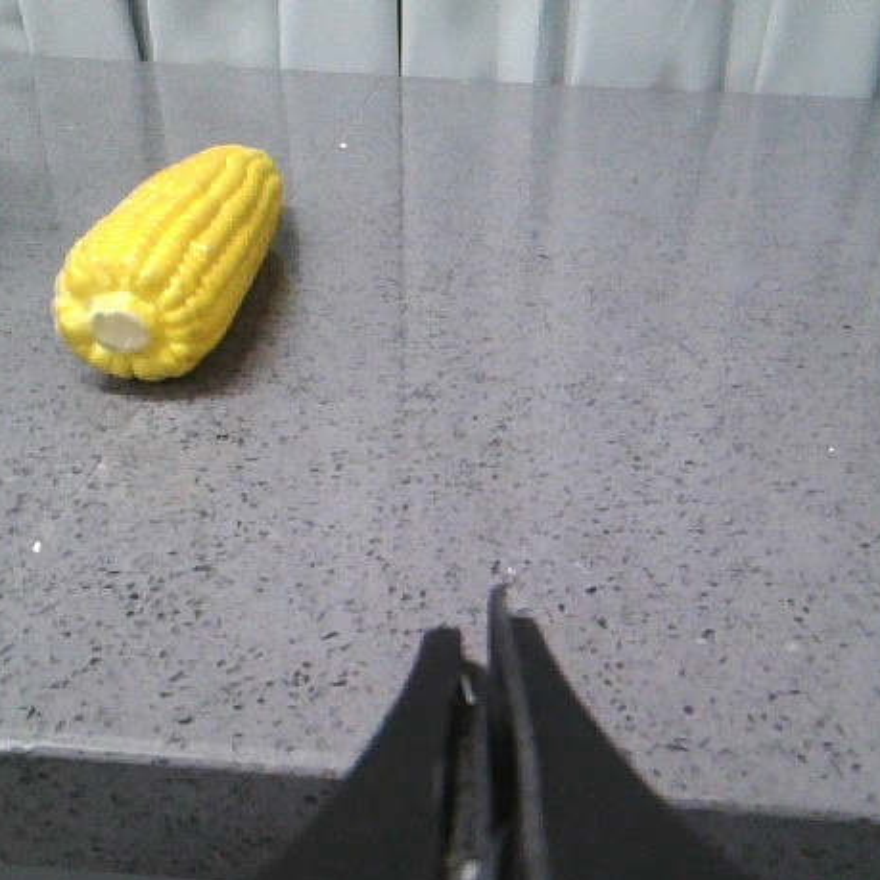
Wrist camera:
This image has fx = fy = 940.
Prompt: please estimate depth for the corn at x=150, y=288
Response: I'd estimate 27.7 centimetres.

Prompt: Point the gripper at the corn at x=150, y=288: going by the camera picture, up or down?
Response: Move the hand up.

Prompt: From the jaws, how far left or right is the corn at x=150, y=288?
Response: It's 9.7 centimetres left.

